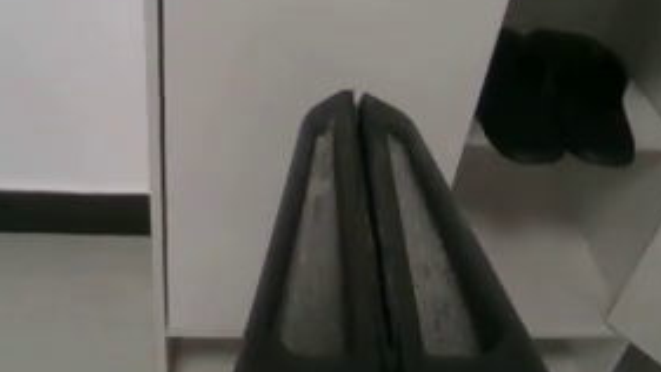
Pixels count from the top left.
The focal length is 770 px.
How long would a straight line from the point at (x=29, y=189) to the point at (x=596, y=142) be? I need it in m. 0.304
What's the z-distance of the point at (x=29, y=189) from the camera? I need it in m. 0.436
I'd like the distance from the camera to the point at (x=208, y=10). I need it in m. 0.233
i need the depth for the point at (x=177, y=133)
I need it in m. 0.262
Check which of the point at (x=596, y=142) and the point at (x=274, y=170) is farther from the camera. point at (x=596, y=142)
